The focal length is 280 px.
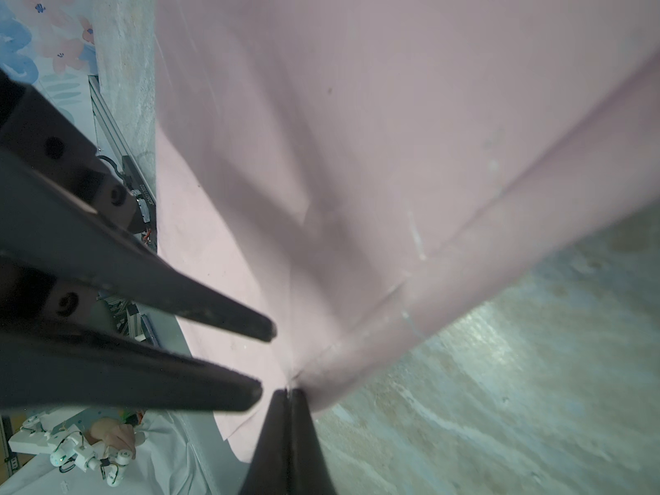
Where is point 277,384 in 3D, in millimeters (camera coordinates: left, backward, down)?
(24, -120, 56)

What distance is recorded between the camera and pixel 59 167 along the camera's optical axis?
0.080 metres

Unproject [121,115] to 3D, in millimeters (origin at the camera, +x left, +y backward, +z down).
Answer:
(334, -399, -199)

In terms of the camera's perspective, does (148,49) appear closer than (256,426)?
No

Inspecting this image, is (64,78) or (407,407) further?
(64,78)

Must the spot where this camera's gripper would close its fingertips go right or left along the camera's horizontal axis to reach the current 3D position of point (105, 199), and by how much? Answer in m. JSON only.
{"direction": "left", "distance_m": 0.068}

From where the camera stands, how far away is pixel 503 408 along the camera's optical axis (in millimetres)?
136

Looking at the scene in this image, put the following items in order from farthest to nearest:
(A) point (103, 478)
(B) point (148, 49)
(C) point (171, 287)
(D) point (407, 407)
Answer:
(A) point (103, 478) > (B) point (148, 49) > (D) point (407, 407) > (C) point (171, 287)

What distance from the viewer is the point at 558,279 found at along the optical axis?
0.111 m

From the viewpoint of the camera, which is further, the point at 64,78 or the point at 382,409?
the point at 64,78

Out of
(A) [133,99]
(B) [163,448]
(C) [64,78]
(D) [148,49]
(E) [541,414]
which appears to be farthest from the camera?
(B) [163,448]

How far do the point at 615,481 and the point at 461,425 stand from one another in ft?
0.164

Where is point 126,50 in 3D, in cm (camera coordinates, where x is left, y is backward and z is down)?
(26.0, -31.9, -23.7)

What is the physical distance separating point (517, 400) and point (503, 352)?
0.020 meters

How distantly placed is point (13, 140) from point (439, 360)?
186 millimetres

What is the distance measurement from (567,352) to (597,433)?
0.029 m

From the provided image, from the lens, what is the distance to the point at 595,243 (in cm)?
10.3

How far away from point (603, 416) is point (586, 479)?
29 mm

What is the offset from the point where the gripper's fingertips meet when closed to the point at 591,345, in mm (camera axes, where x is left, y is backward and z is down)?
(-104, -18, -19)

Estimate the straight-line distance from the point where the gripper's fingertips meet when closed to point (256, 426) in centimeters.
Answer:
6.3

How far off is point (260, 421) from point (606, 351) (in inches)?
5.31

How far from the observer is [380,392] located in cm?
18.3

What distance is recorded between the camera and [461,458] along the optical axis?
0.515 ft

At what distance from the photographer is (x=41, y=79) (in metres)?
0.432

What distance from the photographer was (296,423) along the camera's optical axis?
7.3cm

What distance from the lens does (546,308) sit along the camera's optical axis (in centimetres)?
11.6

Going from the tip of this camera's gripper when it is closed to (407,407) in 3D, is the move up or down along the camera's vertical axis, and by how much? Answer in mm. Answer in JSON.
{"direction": "down", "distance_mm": 38}
